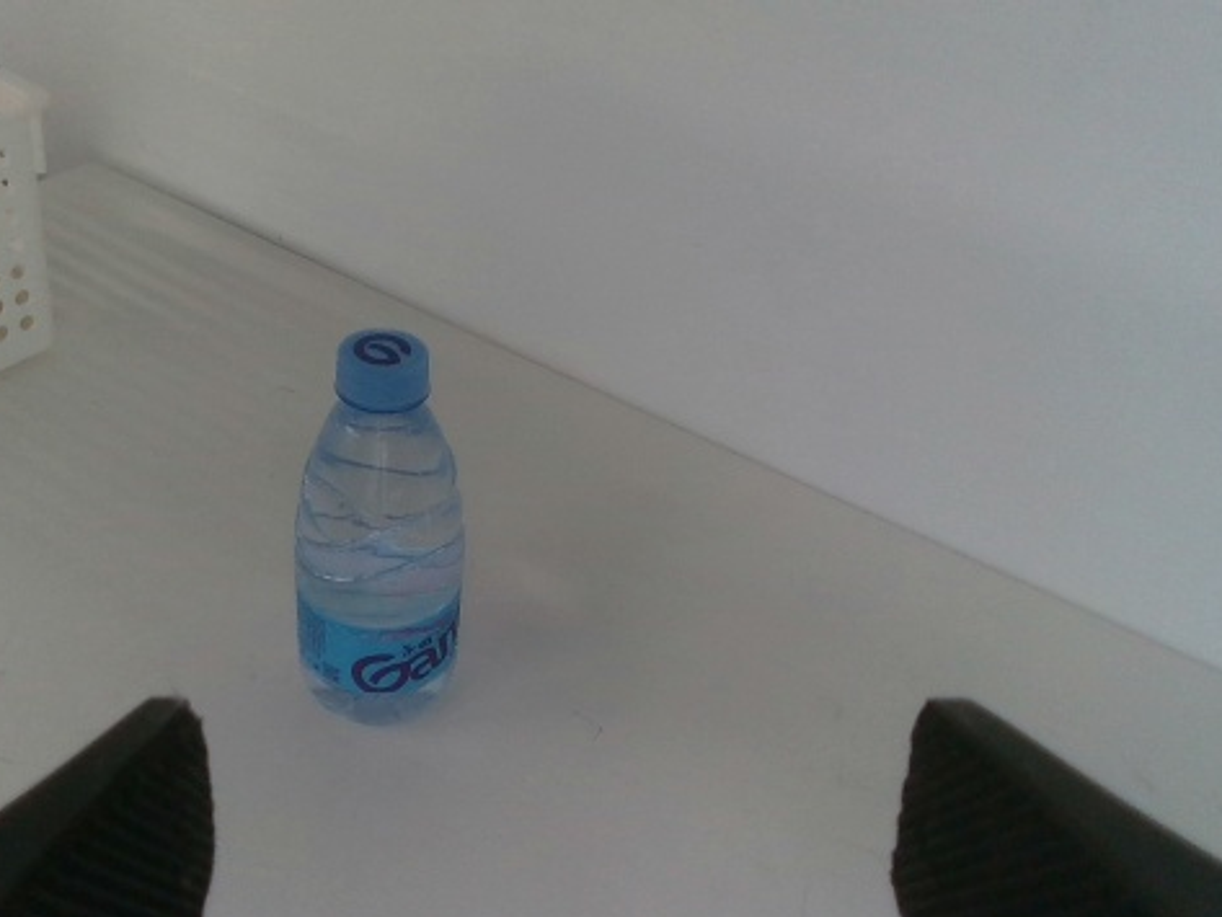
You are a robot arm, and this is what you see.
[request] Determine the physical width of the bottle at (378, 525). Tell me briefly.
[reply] Something like 60 mm.
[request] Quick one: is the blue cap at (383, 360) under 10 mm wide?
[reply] nope
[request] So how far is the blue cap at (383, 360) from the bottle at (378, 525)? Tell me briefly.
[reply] Roughly 60 mm.
